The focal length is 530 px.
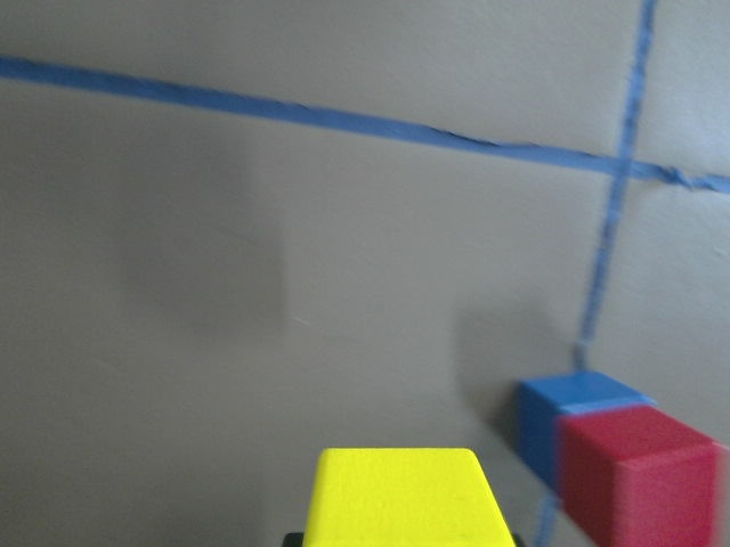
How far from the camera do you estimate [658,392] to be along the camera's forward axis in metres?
0.334

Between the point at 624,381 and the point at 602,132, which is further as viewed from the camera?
the point at 624,381

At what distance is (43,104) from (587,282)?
0.298 m

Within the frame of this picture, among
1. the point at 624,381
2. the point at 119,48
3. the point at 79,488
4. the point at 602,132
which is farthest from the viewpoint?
the point at 624,381

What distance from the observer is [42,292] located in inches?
9.80

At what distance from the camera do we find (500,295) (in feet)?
0.993

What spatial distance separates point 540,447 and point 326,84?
0.724 feet

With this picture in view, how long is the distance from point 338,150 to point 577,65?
0.144 metres

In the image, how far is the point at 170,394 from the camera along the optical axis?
0.269 m

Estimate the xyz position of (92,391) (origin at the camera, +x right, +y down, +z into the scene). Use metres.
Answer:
(-0.134, 0.056, 0.260)

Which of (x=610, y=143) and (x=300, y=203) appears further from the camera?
(x=610, y=143)

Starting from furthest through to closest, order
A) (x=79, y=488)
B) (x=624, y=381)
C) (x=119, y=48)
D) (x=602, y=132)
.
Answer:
(x=624, y=381), (x=602, y=132), (x=79, y=488), (x=119, y=48)

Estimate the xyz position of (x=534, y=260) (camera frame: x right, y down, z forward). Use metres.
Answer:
(0.097, -0.009, 0.305)

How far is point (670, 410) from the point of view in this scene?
33.8cm

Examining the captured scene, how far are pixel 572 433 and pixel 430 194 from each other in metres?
0.139

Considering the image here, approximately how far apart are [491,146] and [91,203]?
8.05 inches

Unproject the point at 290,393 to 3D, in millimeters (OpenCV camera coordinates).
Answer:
(-40, 63, 284)

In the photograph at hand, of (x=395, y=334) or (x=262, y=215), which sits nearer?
(x=262, y=215)

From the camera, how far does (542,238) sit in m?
0.304

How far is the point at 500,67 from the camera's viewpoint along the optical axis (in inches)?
11.24

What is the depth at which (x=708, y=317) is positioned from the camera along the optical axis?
335 millimetres

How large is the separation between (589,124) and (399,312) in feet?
0.498

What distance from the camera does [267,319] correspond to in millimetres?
276
